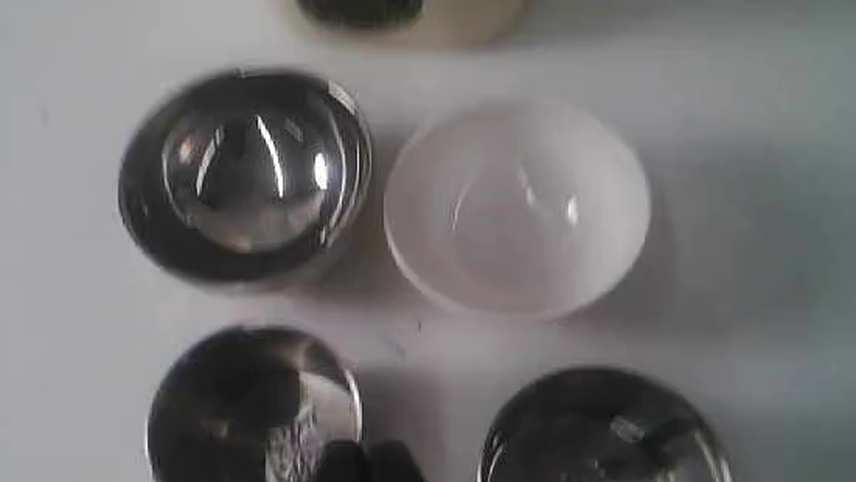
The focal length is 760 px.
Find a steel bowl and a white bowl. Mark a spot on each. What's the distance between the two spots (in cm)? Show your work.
Steel bowl: at (246, 173), depth ~ 36.0 cm
White bowl: at (516, 209), depth ~ 40.9 cm
Offset across the image ~ 13.8 cm
Depth offset = 40.9 - 36.0 = 4.9 cm
Distance = sqrt(offset across the image**2 + depth offset**2) = sqrt(13.8**2 + 4.9**2) = 14.6 cm
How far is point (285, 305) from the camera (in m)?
0.406
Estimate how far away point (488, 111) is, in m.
0.361
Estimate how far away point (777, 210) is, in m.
0.392
